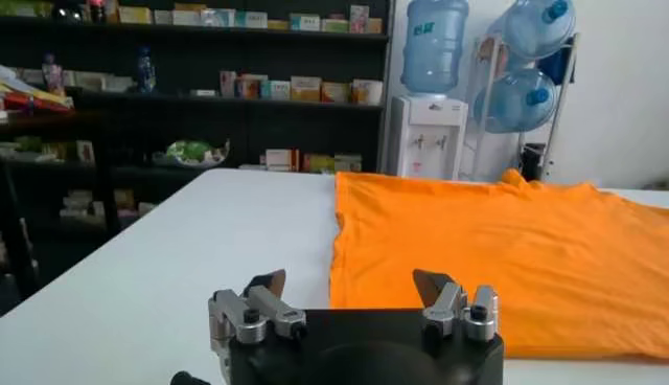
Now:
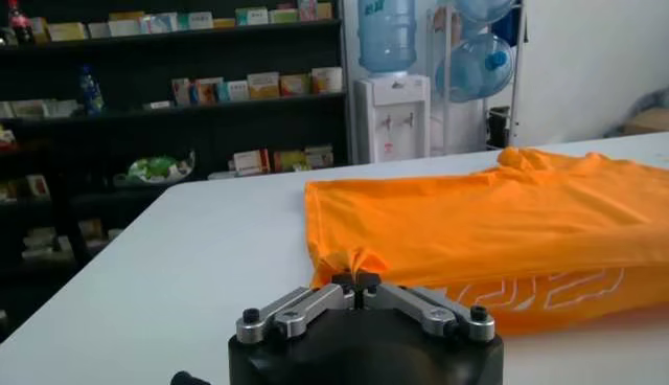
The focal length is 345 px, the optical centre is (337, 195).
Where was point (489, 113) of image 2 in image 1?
[524, 148]
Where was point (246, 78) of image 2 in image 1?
[289, 80]
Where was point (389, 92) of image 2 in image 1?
[425, 112]
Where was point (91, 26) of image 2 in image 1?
[157, 13]
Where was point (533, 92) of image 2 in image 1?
[572, 133]
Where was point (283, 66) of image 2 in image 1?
[327, 73]
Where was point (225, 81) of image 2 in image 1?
[269, 79]
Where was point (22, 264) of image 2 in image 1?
[58, 221]
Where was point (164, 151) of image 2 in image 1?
[203, 136]
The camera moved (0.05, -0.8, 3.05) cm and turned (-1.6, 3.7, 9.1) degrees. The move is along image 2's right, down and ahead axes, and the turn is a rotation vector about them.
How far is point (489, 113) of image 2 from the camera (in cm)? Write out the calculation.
Match in image 1: (524, 148)
Lens distortion: small
Without the rotation = (524, 148) rotated by (1.6, -3.7, -9.1) degrees = (487, 113)
Disparity in x = 487 - 489 = -2 px, too small to triangulate
Depth by eye ≈ 193.4 cm
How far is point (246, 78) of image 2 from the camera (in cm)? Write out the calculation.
Match in image 1: (289, 80)
Lens distortion: small
Without the rotation = (289, 80) rotated by (1.6, -3.7, -9.1) degrees = (247, 79)
Disparity in x = 247 - 246 = 1 px, too small to triangulate
Depth by eye ≈ 176.2 cm
